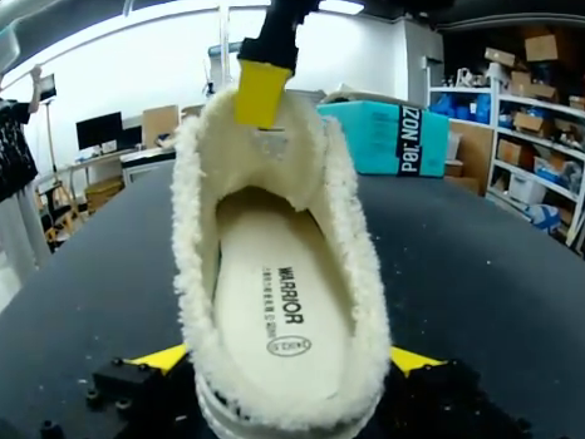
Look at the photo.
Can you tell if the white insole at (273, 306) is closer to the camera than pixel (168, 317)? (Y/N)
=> Y
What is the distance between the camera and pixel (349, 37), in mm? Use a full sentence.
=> From the look of it, pixel (349, 37) is 3031 mm from the camera.
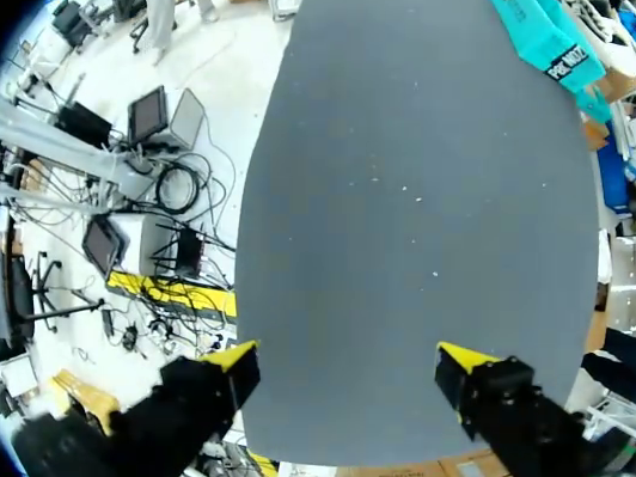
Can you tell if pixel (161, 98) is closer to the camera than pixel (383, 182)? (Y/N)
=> N
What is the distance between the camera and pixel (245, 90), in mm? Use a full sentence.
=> From the look of it, pixel (245, 90) is 1037 mm from the camera.
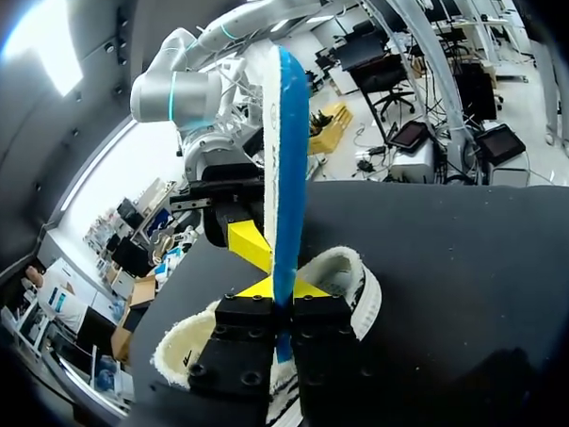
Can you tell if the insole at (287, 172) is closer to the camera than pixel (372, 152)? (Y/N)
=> Y
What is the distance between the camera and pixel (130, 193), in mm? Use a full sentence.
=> From the look of it, pixel (130, 193) is 3450 mm from the camera.
